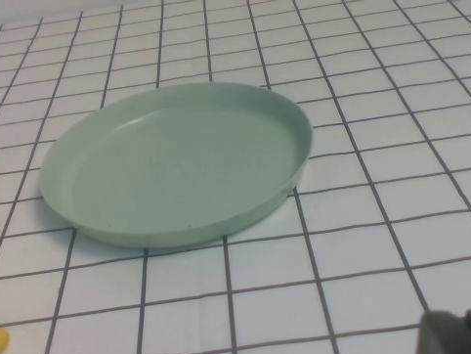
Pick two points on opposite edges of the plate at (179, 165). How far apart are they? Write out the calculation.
Physical size ≈ 18.5 cm
Edges: (41, 184), (310, 147)
Size in the image = √((310 − 41)² + (184 − 147)²) = 272 px
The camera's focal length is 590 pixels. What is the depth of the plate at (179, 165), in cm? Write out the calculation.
Depth = focal length × physical size / size in the image = 590 × 18.5 / 272 = 40.1 cm
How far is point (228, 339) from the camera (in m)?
0.310
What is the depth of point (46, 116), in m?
0.512
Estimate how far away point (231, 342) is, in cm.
30.9
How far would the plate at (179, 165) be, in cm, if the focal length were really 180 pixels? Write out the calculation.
Depth = focal length × physical size / size in the image = 180 × 18.5 / 272 = 12.2 cm
